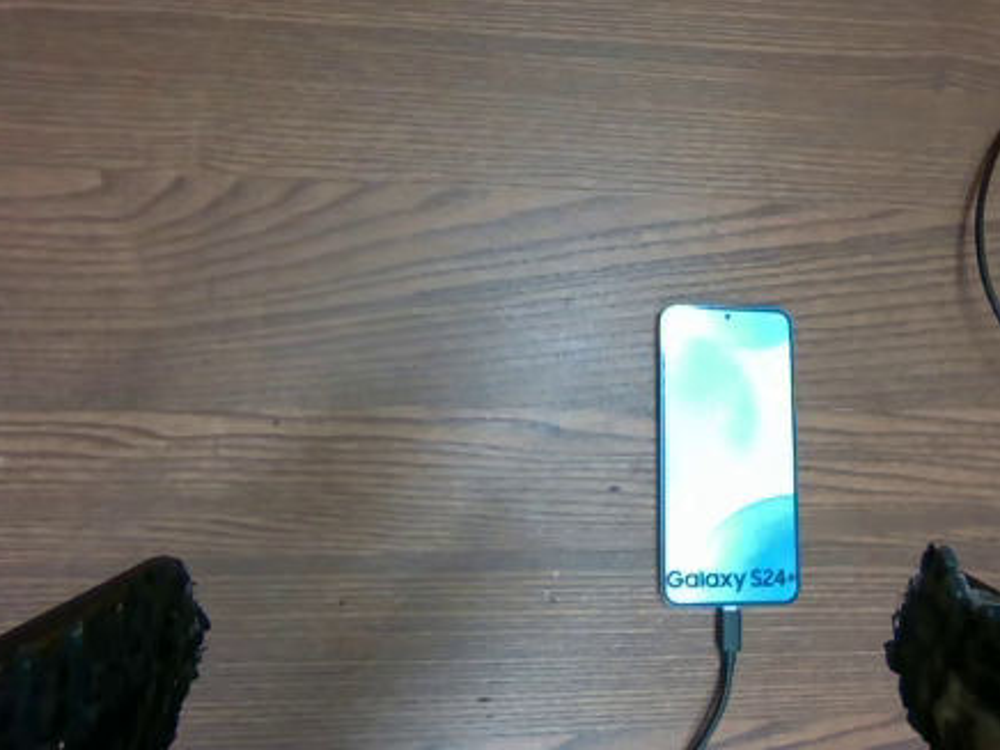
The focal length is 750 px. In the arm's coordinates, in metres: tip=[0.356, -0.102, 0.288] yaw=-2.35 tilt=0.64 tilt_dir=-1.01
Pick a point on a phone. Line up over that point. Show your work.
Phone: at (725, 347)
Spot straight below the gripper: (460, 497)
Offset right in the picture ≈ 0.142 m
Offset up in the picture ≈ 0.081 m
Picture right, in the arm's axes = (cos(yaw), sin(yaw)) = (cos(-2.35), sin(-2.35)) = (-0.703, -0.711)
Picture up, in the arm's axes = (-sin(yaw), cos(yaw)) = (0.711, -0.703)
Move = offset right × picture right + offset up × picture up = 0.142 × (-0.703, -0.711) + 0.081 × (0.711, -0.703) = (-0.042, -0.158) m
New position = tip + move = (0.356, -0.102) + (-0.042, -0.158) = (0.314, -0.260) m
Distance to move = √((-0.042)² + (-0.158)²) = 0.163 m
Lined up before moving (within 0.02 m)? 0.163 ≥ 0.02, so no
